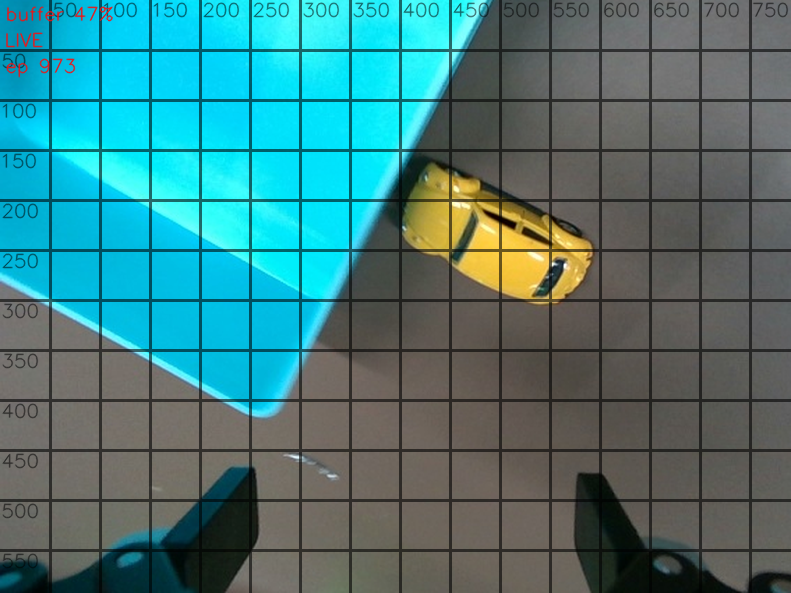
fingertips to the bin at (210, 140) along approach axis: 16.1 cm.
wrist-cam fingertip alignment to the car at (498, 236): Right 3.5 cm and up 8.3 cm.
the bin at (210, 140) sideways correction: Left 13.0 cm.
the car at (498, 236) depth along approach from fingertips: 12.2 cm.
